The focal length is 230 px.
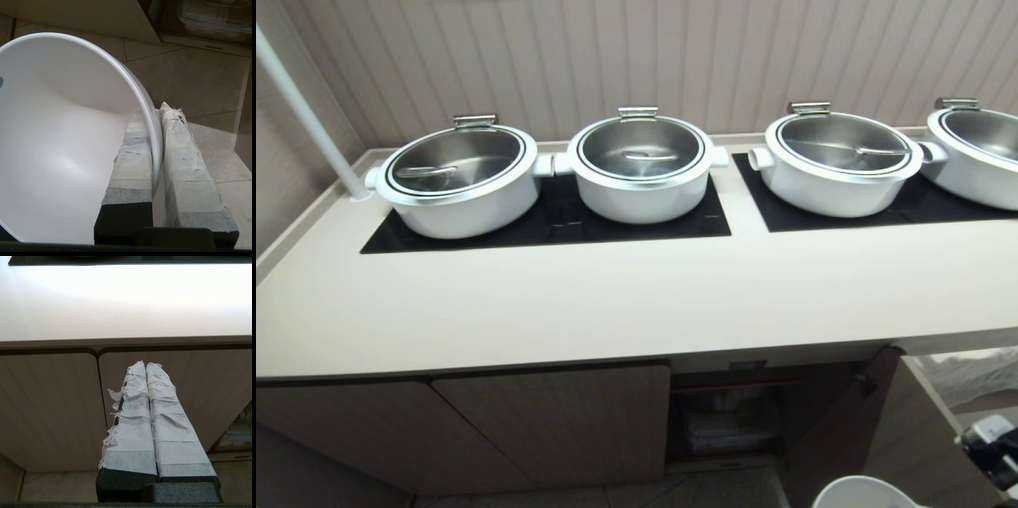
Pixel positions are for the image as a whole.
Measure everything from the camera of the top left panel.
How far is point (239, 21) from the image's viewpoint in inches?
29.39

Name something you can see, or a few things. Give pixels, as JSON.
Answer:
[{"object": "small white round ceramic bowl", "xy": [52, 139]}]

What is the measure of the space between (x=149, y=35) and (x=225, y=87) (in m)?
0.430

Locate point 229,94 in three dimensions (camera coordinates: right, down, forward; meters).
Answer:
(0.488, -0.151, 1.032)

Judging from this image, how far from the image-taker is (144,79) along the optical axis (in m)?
1.148

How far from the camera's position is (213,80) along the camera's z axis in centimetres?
105.0

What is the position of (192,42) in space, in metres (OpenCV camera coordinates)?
(0.294, -0.371, 0.980)

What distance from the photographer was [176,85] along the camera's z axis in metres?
1.104

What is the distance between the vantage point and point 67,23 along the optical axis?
1092mm

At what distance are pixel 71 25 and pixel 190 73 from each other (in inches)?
24.82

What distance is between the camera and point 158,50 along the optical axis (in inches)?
43.88

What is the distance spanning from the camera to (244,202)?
1.063 metres

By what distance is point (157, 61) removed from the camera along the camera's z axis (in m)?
1.121

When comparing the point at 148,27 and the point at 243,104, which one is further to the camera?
the point at 243,104

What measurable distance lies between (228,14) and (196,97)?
1.339 ft

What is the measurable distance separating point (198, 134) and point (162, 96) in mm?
258

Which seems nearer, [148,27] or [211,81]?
[148,27]
